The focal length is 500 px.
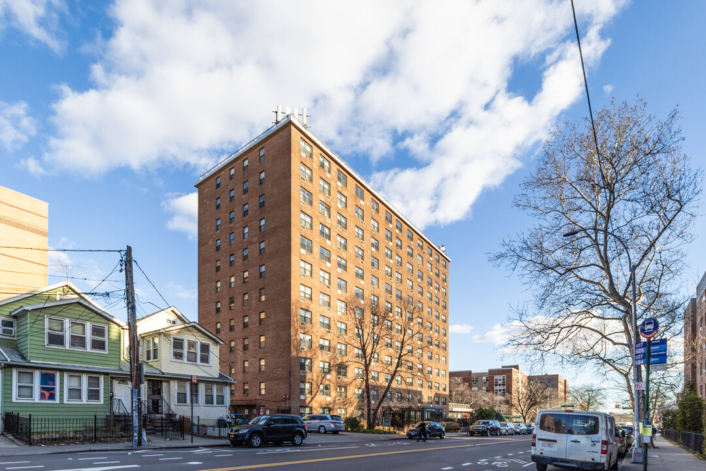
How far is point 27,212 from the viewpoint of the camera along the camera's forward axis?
64.6 m

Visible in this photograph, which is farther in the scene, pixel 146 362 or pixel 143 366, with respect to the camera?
pixel 146 362

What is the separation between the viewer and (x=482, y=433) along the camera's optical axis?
5138cm

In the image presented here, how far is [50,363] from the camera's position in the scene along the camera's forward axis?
26.5 m

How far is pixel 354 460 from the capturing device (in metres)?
17.7

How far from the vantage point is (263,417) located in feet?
83.2

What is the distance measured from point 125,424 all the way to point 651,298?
96.8 feet

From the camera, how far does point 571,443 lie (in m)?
14.9

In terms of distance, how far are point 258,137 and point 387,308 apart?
27923 mm

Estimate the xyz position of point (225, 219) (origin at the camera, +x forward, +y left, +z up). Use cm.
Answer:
(5819, 1488, 186)

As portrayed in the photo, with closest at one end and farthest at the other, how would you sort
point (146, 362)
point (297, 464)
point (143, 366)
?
point (297, 464)
point (143, 366)
point (146, 362)

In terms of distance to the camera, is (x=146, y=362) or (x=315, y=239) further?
(x=315, y=239)

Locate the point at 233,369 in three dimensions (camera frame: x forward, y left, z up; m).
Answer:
(52.78, 12.60, -14.12)

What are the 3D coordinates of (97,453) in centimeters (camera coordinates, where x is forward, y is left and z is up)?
(1902, 971, -829)

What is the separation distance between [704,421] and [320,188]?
4017 cm

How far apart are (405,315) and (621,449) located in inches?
1629

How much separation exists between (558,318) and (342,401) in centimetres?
3336

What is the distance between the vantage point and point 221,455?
18.8 metres

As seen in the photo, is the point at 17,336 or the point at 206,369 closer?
the point at 17,336

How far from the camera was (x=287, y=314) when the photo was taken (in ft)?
159

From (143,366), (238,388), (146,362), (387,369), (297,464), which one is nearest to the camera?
(297,464)

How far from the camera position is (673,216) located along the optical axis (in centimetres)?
2314

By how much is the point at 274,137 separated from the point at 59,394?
3363cm
